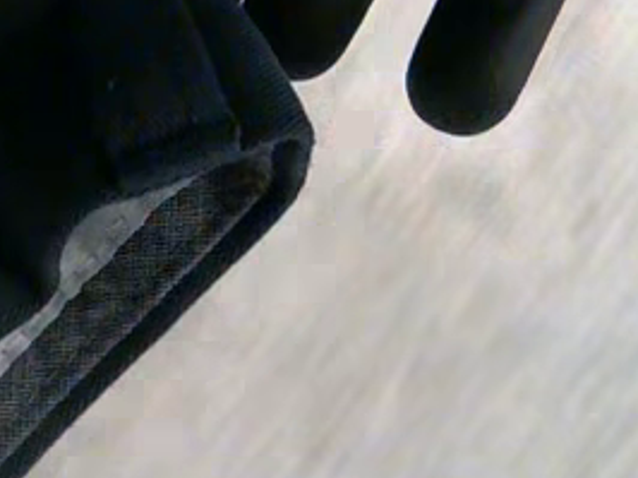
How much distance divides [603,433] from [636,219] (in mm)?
136

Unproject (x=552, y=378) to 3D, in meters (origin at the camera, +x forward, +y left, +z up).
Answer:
(0.640, -0.144, -0.085)

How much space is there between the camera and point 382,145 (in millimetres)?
640

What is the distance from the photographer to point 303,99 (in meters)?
0.64

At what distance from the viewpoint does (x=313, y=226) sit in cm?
63.3

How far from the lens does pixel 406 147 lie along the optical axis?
641 mm

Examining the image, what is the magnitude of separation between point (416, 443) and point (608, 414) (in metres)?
0.12

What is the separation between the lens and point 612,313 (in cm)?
64.6

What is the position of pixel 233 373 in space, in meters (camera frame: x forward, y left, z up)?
(0.623, 0.056, -0.085)

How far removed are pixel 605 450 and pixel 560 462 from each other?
2.9cm

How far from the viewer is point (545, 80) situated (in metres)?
0.65

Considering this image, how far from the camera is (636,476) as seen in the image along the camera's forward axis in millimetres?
641

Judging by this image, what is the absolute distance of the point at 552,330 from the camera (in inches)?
25.29

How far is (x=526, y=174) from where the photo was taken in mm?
647

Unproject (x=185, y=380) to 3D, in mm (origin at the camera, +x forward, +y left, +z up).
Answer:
(620, 87, -90)
